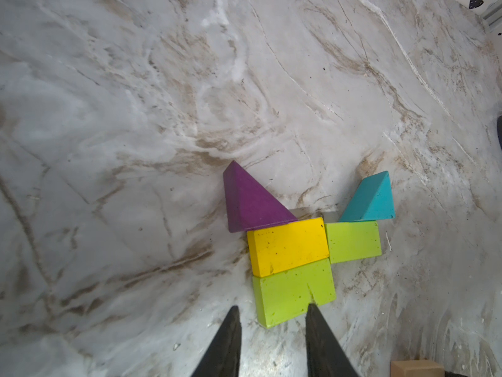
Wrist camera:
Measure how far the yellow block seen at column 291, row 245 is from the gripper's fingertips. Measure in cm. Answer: around 6 centimeters
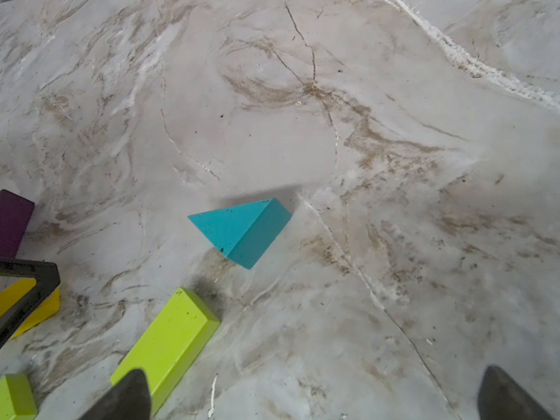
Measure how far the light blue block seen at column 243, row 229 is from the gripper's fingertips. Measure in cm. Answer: around 13 centimeters
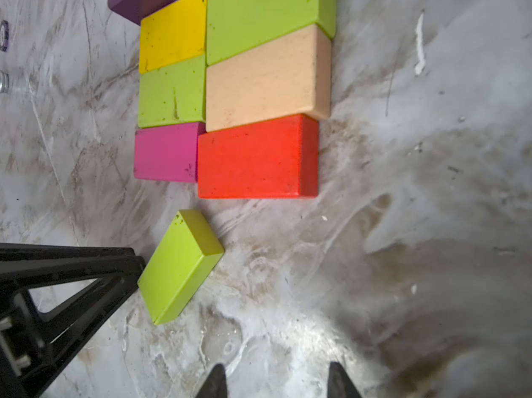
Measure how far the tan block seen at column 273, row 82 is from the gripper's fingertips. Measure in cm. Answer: around 10 centimeters
